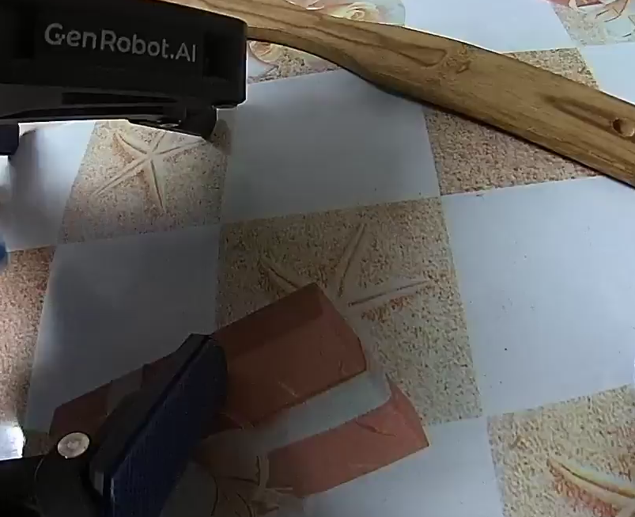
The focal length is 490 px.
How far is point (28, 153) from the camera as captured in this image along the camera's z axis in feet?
0.615

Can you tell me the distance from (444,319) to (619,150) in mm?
74

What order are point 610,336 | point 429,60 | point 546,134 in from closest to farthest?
point 610,336 < point 546,134 < point 429,60

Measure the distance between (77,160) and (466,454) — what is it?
17.1 centimetres

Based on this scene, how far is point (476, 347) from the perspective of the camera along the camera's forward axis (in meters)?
0.113

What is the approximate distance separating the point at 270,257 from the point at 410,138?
58mm

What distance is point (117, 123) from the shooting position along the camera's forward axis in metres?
0.182

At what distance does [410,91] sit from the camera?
0.152m

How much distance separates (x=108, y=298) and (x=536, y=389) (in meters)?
0.123

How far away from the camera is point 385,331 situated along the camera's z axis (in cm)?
12.0

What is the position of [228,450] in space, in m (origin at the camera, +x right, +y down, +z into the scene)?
(-0.024, 0.047, 0.113)

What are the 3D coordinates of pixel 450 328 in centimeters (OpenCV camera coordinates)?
(3.2, 1.8, 11.7)

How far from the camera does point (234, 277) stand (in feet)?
0.449

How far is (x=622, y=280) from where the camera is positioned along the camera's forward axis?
11.0 centimetres

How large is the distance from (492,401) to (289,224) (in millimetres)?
74

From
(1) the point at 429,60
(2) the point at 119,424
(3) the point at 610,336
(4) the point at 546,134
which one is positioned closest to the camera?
(2) the point at 119,424

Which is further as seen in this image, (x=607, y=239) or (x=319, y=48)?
(x=319, y=48)

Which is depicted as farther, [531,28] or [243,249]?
[531,28]

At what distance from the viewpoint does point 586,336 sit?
107mm

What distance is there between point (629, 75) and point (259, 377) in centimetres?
16.2

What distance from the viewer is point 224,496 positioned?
0.108 metres

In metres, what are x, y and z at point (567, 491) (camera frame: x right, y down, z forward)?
(0.053, 0.055, 0.091)
